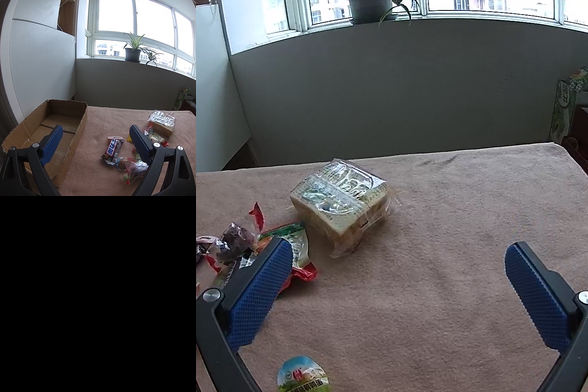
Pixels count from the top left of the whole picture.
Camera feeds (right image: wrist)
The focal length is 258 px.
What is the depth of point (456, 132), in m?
0.84
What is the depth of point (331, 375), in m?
0.14
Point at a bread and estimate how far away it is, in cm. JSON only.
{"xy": [340, 207], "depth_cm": 25.0}
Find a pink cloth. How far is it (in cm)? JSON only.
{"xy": [459, 221], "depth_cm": 26.8}
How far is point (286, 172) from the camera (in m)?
0.38
